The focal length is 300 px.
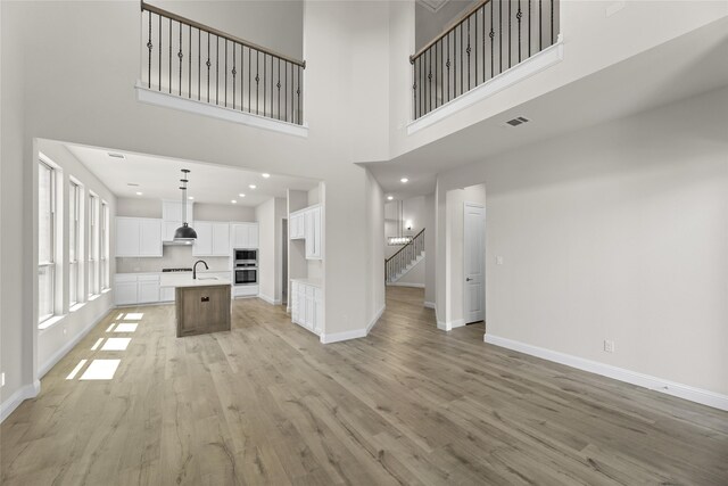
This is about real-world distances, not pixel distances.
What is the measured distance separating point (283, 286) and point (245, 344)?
422cm

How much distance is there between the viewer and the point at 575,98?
115 inches

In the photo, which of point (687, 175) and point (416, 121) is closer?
point (687, 175)

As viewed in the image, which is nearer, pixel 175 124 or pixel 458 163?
pixel 175 124

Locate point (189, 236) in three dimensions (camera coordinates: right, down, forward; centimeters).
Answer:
(-329, -13, 568)

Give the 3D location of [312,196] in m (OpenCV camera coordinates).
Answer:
(-1.18, -1.06, 6.88)

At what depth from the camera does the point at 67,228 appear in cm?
419

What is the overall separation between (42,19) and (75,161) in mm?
2251

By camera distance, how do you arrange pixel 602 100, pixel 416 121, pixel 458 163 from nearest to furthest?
pixel 602 100
pixel 416 121
pixel 458 163

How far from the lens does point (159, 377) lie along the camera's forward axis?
139 inches

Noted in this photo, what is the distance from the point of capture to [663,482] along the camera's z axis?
1896 mm

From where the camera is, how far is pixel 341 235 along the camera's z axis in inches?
193

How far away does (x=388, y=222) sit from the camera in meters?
14.3

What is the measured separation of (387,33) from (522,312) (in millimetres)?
4864

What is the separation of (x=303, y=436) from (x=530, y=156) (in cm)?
435

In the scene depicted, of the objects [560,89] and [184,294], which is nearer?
[560,89]

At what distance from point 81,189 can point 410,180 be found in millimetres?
5817

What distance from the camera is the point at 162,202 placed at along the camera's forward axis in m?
8.55

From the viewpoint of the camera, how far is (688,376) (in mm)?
2932

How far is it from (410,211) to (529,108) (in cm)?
1085

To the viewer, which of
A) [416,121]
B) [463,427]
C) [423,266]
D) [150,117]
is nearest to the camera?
[463,427]

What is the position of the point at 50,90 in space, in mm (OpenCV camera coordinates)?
(-3152, -1533, 3033)

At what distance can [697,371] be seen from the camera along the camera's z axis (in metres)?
2.88
